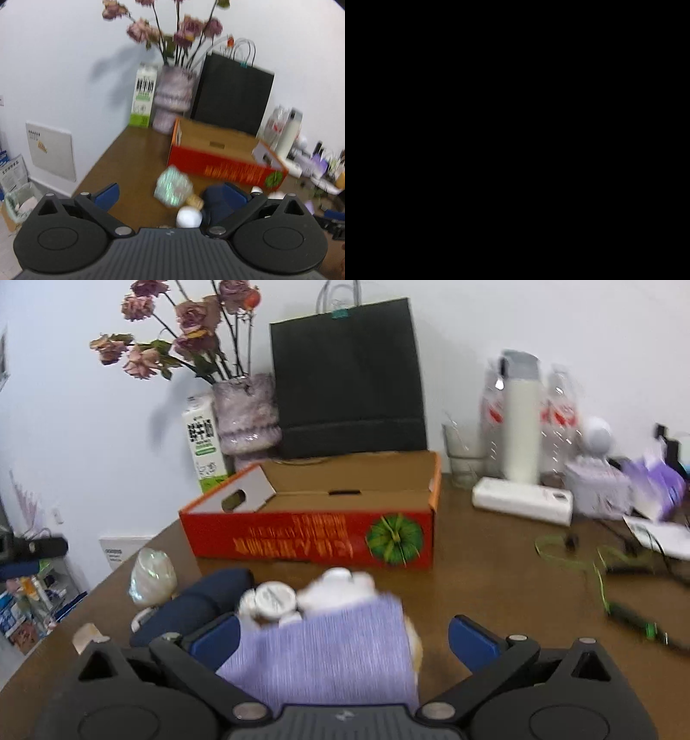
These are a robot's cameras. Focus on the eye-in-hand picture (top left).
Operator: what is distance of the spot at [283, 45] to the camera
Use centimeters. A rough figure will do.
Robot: 49 centimeters
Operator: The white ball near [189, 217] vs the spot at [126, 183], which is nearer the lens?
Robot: the white ball near [189, 217]
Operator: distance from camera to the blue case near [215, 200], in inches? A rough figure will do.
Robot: 10 inches
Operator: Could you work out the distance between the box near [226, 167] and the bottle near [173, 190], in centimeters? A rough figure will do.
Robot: 16 centimeters
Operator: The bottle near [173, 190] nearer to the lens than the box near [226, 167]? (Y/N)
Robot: Y
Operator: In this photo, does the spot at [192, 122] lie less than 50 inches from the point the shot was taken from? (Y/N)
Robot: Y
